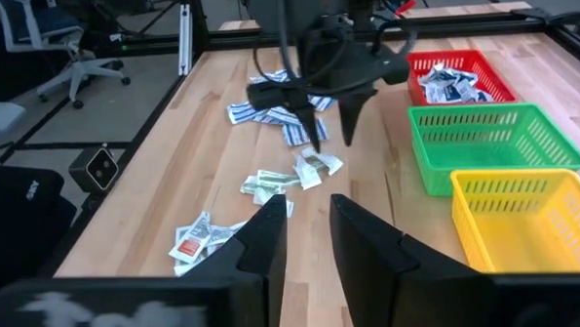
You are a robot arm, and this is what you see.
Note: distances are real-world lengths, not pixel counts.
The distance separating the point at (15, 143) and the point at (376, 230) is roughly 2.715 m.
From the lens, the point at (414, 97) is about 0.470 m away.
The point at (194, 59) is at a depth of 0.691 m.
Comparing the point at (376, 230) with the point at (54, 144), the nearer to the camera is the point at (376, 230).
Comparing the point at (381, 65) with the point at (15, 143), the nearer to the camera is the point at (381, 65).
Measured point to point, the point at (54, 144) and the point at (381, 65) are 2.339 m apart.
